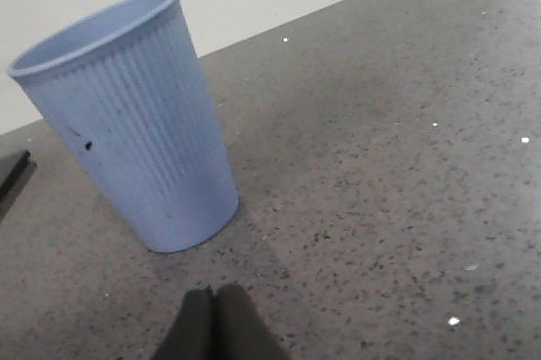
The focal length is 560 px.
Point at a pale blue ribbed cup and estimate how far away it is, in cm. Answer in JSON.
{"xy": [131, 121], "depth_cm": 23.1}
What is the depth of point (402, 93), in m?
0.32
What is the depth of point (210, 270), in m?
0.25
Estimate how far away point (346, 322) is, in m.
0.19
